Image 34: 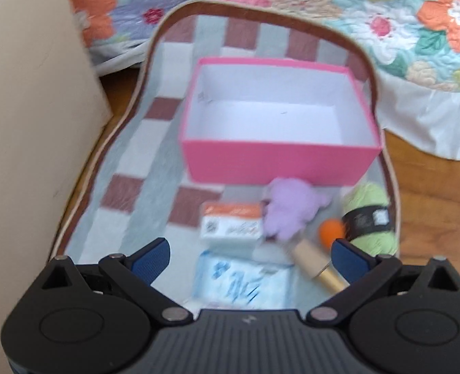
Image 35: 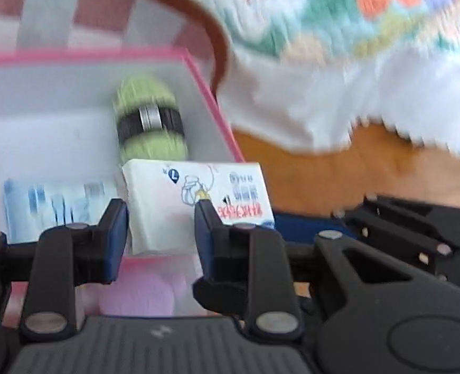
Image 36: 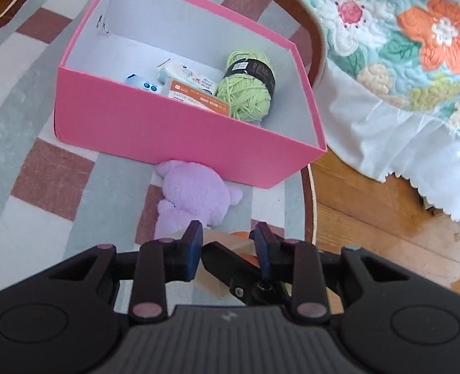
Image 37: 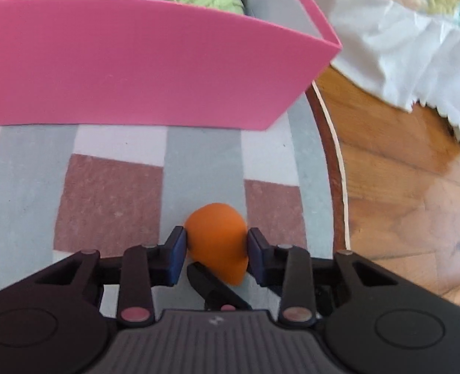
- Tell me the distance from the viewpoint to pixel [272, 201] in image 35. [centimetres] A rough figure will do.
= 57
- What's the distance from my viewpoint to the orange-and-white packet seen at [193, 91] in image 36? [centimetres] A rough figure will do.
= 32
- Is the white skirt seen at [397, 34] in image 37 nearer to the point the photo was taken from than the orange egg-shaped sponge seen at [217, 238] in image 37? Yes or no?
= No.
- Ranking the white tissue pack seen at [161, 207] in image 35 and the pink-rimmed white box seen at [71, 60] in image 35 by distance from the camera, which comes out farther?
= pink-rimmed white box
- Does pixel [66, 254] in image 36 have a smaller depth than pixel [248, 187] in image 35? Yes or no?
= No.
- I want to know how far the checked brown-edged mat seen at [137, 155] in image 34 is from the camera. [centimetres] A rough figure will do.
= 45
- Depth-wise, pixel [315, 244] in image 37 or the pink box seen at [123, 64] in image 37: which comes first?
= pink box seen at [123, 64] in image 37
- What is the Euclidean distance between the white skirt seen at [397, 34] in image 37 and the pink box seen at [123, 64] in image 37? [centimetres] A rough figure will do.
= 38
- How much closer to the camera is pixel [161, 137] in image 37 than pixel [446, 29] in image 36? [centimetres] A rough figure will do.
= 10
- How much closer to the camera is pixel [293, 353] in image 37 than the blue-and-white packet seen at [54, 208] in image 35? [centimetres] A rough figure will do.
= 32
